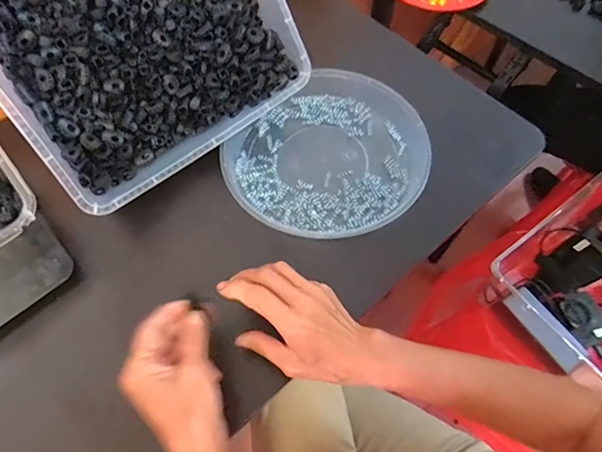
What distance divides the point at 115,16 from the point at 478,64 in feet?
2.161

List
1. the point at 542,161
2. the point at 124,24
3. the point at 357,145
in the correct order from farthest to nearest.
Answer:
the point at 542,161, the point at 357,145, the point at 124,24

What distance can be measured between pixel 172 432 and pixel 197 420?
0.020 meters

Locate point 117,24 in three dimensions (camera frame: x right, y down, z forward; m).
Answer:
(-0.202, -0.221, 0.434)

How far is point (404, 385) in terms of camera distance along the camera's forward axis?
371 mm

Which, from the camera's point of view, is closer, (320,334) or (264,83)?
(320,334)

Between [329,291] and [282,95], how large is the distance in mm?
236

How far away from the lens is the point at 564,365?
0.641m

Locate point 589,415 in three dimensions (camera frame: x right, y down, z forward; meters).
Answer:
(0.226, 0.147, 0.353)

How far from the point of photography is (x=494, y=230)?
1419 millimetres

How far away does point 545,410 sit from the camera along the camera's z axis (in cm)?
36.6

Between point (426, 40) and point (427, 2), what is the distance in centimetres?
23.3

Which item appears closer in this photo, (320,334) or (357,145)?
(320,334)

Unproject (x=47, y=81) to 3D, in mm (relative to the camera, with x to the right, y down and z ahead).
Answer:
(-257, -147, 401)

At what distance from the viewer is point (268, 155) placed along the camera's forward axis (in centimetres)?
51.3

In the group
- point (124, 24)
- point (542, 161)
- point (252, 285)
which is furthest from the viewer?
point (542, 161)

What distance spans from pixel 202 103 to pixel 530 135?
0.426 m

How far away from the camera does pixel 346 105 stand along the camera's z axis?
545mm

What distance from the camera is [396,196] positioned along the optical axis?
0.485 m

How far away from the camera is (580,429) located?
355mm

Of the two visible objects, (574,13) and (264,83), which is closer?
(264,83)

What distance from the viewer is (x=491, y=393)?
14.70 inches

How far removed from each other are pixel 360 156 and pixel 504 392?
283 millimetres
